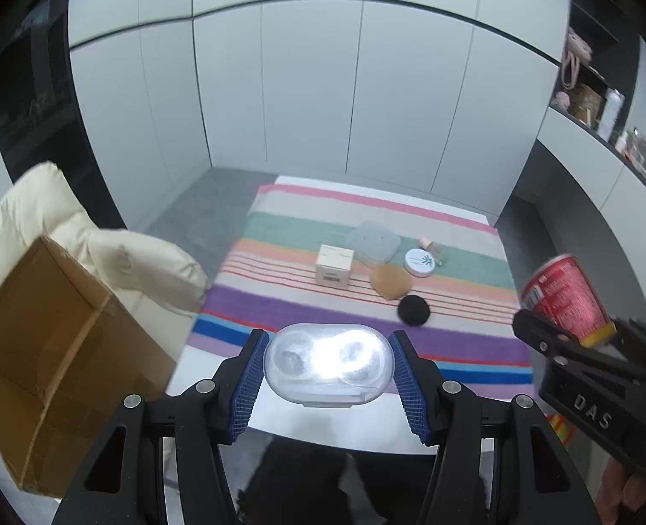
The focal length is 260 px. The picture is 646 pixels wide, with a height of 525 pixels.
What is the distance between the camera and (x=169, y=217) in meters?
1.22

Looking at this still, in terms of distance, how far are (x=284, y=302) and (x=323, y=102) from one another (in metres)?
1.09

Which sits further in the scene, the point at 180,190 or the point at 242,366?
the point at 180,190

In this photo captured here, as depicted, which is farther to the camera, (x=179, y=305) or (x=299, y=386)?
(x=179, y=305)

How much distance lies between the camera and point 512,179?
104.1 centimetres

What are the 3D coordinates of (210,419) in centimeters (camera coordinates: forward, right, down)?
(6.2, -3.4, 4.6)

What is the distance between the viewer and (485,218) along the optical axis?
570 mm

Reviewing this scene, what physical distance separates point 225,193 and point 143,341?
4.130 feet

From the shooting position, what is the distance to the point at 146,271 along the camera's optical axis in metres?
0.38

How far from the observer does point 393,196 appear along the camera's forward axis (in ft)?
1.94

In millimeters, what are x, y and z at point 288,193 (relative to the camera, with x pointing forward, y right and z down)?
(578, -78, -156)

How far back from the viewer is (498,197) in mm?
1149

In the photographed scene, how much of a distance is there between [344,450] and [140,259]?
1.405 ft

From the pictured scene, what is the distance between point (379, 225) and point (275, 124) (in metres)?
1.07

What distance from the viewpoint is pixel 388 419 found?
0.930 feet

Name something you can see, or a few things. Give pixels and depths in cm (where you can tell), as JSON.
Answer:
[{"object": "lidded container", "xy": [373, 241], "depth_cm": 45.2}, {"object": "round tin", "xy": [420, 262], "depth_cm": 43.7}, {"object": "small carton", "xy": [333, 266], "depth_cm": 37.8}, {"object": "cardboard box", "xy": [51, 365]}, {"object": "striped cloth", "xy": [285, 309], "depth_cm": 38.5}]

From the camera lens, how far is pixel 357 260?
454 millimetres

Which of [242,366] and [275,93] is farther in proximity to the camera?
[275,93]
